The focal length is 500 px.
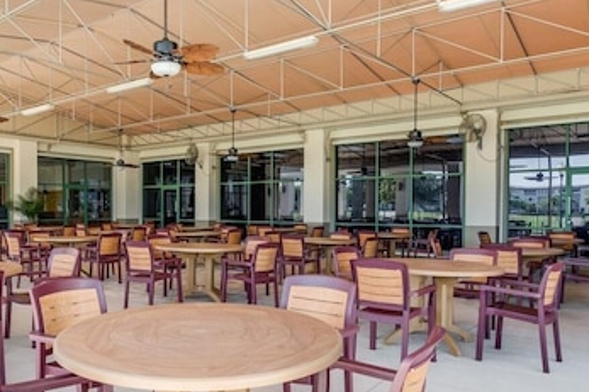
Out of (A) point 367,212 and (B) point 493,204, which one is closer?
(B) point 493,204

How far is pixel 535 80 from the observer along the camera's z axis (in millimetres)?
11585

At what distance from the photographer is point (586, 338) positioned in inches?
210

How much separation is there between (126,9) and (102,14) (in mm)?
505

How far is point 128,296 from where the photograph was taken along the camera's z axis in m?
6.31

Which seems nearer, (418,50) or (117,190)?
(418,50)

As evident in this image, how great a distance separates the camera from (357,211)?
46.6 feet

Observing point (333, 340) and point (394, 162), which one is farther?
point (394, 162)

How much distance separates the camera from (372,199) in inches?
547

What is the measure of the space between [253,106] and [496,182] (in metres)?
6.32

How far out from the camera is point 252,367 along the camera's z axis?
1693 millimetres

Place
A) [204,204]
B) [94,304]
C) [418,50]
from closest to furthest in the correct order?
[94,304]
[418,50]
[204,204]

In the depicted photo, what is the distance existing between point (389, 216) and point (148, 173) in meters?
9.41

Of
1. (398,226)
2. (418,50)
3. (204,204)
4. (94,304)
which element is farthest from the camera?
(204,204)

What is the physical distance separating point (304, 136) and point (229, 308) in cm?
1203

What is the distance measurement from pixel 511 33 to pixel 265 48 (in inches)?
199

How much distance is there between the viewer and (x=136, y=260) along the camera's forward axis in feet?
20.3

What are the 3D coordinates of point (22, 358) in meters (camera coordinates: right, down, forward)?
(-2.35, 1.41, 4.03)

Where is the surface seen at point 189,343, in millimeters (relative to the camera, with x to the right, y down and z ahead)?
(-431, 600, 1963)

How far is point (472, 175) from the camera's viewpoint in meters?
12.2

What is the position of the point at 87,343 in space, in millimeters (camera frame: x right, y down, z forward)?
(-832, 593, 1898)

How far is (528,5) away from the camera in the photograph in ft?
28.0

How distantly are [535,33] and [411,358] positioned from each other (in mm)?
9430
